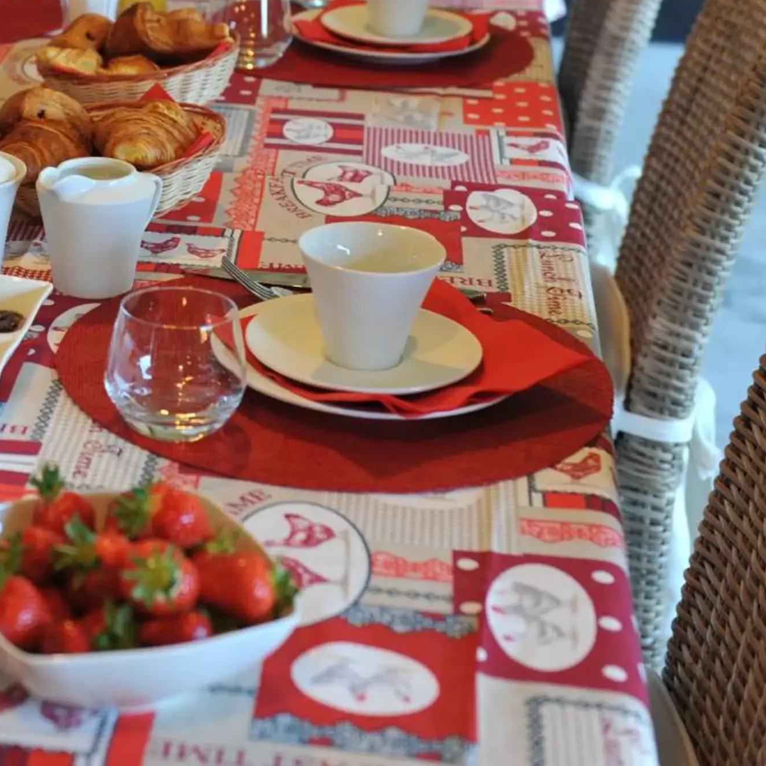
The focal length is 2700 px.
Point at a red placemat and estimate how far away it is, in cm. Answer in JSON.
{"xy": [361, 442], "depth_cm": 180.1}
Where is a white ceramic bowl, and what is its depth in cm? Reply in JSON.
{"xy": [108, 665], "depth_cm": 148.1}
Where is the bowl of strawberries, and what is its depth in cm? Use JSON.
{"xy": [115, 594], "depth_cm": 151.4}
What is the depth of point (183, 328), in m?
1.783
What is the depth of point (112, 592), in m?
1.517
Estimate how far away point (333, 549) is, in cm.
167.9
